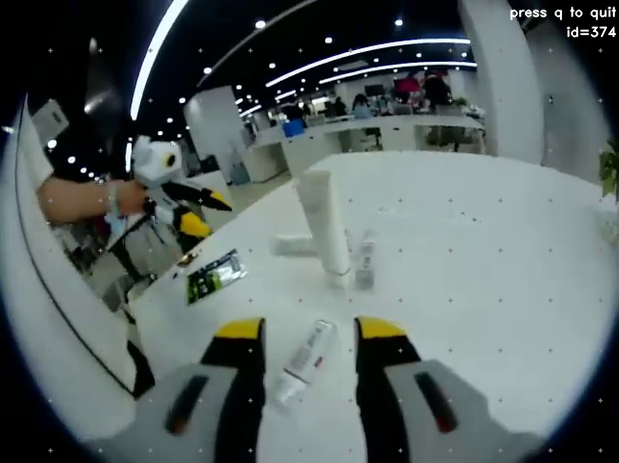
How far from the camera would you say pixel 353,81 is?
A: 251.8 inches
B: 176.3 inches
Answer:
B
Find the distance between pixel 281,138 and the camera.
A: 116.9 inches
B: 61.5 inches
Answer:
A
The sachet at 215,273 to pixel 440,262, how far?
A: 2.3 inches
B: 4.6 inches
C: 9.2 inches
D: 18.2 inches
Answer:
D
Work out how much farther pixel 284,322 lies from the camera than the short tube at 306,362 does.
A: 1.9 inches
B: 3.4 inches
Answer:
B
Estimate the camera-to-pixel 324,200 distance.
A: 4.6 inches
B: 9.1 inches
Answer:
B
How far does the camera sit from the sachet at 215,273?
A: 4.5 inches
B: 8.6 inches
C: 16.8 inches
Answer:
C
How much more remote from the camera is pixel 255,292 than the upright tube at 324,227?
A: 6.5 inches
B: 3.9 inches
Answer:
B
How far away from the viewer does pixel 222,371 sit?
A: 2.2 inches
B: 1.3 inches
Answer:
A
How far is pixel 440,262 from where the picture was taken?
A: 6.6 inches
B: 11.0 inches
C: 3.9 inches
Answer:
B
